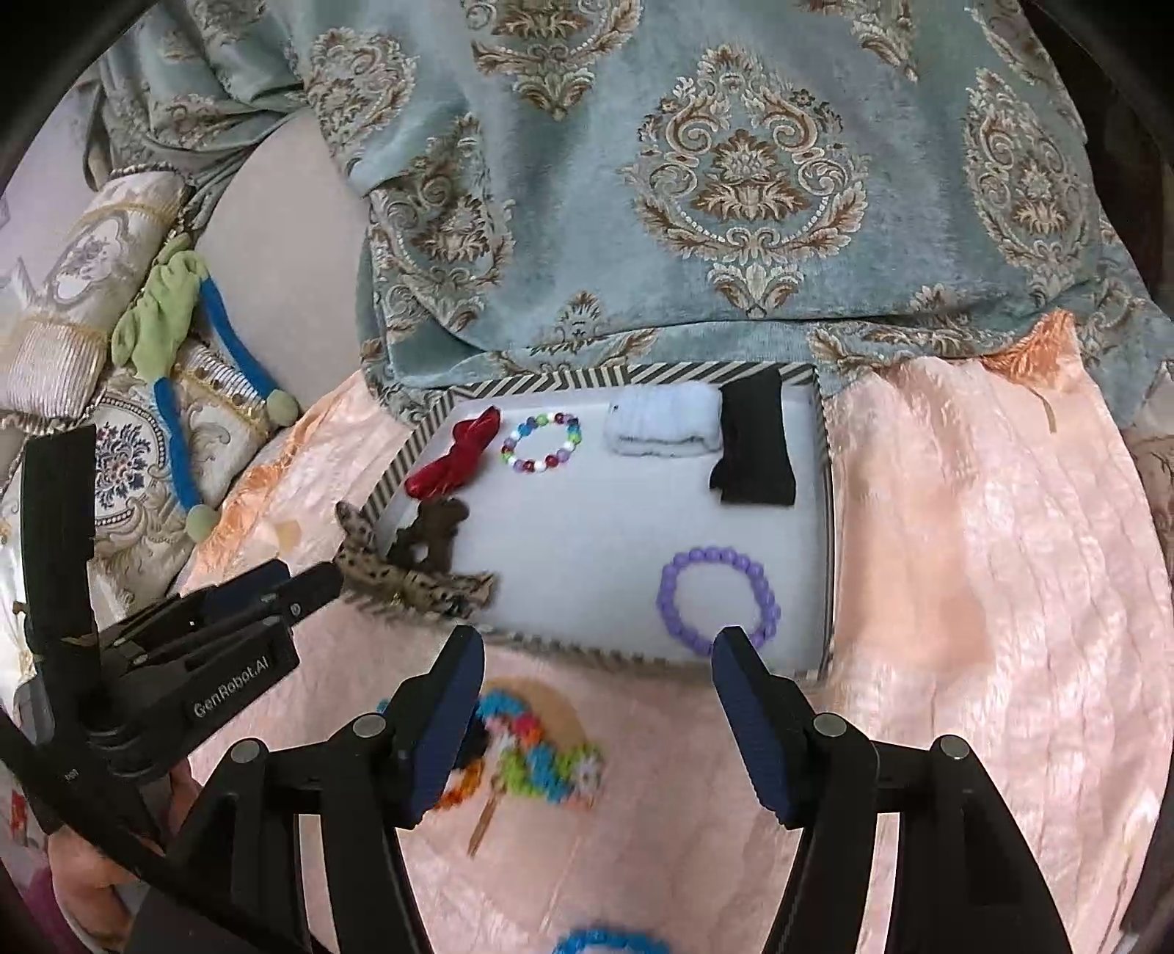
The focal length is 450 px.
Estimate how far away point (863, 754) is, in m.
0.062
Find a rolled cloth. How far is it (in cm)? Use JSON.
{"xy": [664, 424], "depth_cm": 29.6}
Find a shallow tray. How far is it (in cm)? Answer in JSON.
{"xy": [821, 514], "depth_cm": 23.6}
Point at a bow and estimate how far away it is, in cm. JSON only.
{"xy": [451, 458], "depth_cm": 35.5}
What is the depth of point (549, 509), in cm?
31.6
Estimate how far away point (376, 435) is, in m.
0.481
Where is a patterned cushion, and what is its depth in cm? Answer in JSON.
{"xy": [734, 183], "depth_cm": 29.3}
